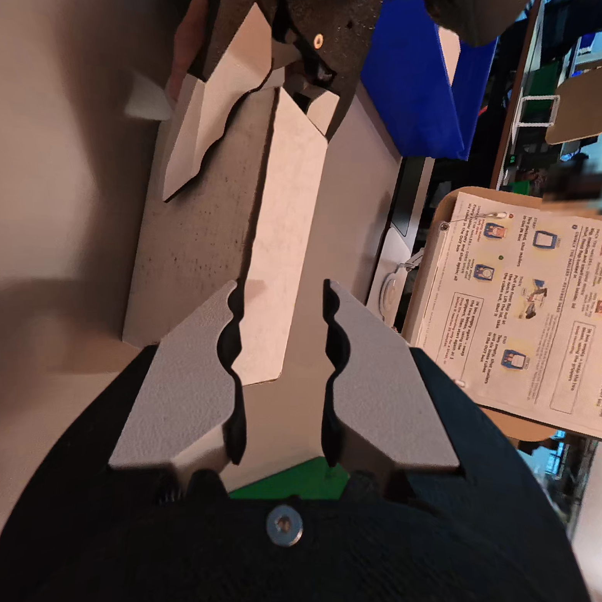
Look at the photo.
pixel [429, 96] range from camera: 39.8cm.
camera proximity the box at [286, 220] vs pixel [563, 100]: The box at [286, 220].
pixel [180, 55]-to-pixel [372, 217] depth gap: 34.9cm.
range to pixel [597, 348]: 45.0cm.
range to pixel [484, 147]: 187.2cm.
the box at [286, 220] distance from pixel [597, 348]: 51.3cm.
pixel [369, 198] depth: 49.0cm.
